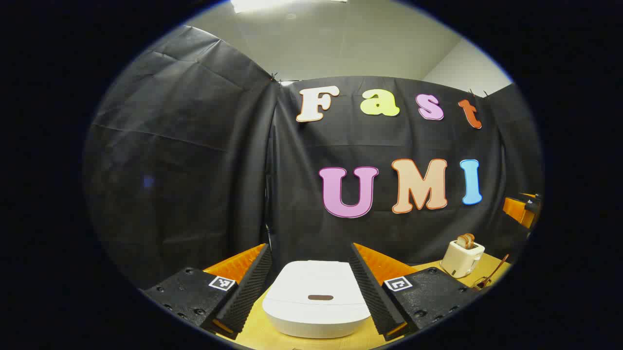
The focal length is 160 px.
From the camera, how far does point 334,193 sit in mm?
806

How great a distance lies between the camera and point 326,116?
34.82 inches

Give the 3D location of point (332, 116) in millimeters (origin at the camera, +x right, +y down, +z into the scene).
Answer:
(131, -418, 873)

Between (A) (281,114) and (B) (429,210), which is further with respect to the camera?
(A) (281,114)

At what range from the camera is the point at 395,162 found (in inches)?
28.26

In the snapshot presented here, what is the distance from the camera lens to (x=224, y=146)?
57.9cm

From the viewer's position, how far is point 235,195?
0.663 m

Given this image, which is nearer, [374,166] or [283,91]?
[374,166]

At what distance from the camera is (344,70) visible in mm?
1088

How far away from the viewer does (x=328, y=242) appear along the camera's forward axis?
77.4 centimetres

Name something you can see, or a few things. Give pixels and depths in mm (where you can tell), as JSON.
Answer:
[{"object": "wooden counter", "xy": [253, 333]}, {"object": "wooden spoon", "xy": [500, 265]}, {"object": "cream toaster", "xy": [461, 257]}, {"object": "white rice cooker", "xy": [316, 304]}, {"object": "black cloth wall", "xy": [194, 170], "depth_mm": 438}]

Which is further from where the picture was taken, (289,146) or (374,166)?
(289,146)

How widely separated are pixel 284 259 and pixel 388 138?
3.230ft

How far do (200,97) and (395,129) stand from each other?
37.74 inches

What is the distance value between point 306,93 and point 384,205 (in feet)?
3.201

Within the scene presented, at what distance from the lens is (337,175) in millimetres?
816

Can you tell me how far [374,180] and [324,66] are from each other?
123.6 centimetres

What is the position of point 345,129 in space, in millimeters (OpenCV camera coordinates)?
(198, -312, 836)
